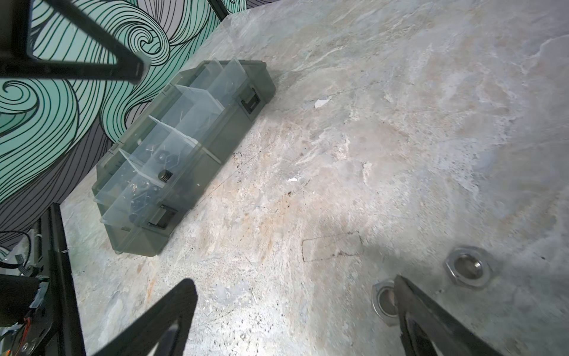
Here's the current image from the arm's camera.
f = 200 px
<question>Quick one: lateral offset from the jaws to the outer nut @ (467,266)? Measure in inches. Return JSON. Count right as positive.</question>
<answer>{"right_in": 4.5}</answer>
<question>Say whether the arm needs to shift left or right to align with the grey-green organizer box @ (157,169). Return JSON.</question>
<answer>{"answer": "left"}</answer>
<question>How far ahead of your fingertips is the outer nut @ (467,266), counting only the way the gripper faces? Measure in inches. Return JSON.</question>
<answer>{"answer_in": 1.1}</answer>
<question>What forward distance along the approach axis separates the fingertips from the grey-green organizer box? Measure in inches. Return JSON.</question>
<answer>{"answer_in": 7.9}</answer>
